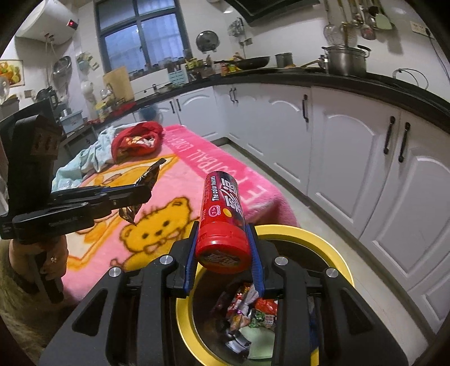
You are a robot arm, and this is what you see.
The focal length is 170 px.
Q1. From the camera, how far is the red candy tube? In metres, please.
A1. 0.085

Q2. How much distance separates the camera from the yellow bin? In metres, please.
A2. 0.285

Q3. Is the red candy tube's width under 0.05 m?
A3. yes

